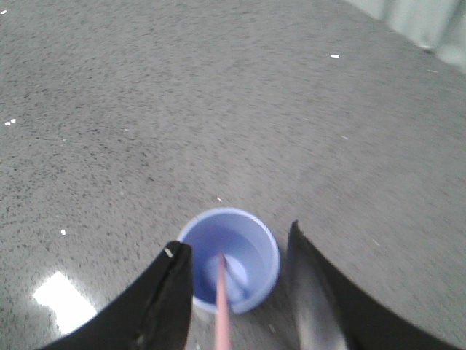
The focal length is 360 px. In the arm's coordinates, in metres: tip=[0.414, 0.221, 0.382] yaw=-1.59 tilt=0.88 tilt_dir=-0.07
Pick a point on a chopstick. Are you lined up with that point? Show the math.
Chopstick: at (222, 299)
Where the gripper would land, going straight down: (229, 312)
Gap right in the picture: about -0.003 m
Gap up in the picture: about 0.011 m
Picture right, in the arm's axes = (cos(yaw), sin(yaw)) = (cos(-1.59), sin(-1.59)) = (-0.019, -1.000)
Picture up, in the arm's axes = (-sin(yaw), cos(yaw)) = (1.000, -0.019)
Move = gap right * picture right + gap up * picture up = -0.003 * (-0.019, -1.000) + 0.011 * (1.000, -0.019) = (0.011, 0.003) m
Goal = tip + move = (0.414, 0.221) + (0.011, 0.003) = (0.425, 0.224) m
Length of the move = sqrt(0.011^2 + 0.003^2) = 0.011 m
Lined up (within 0.02 m)? 0.011 < 0.02, so yes
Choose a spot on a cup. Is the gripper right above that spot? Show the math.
Cup: at (257, 232)
Where the gripper would land, going straight down: (229, 312)
Gap right in the picture: about 0.026 m
Gap up in the picture: about 0.068 m
Picture right, in the arm's axes = (cos(yaw), sin(yaw)) = (cos(-1.59), sin(-1.59)) = (-0.019, -1.000)
Picture up, in the arm's axes = (-sin(yaw), cos(yaw)) = (1.000, -0.019)
Move = gap right * picture right + gap up * picture up = 0.026 * (-0.019, -1.000) + 0.068 * (1.000, -0.019) = (0.068, -0.027) m
Goal = tip + move = (0.414, 0.221) + (0.068, -0.027) = (0.482, 0.194) m
Length of the move = sqrt(0.068^2 + (-0.027)^2) = 0.073 m
Lined up (within 0.02 m)? 0.073 >= 0.02, so no
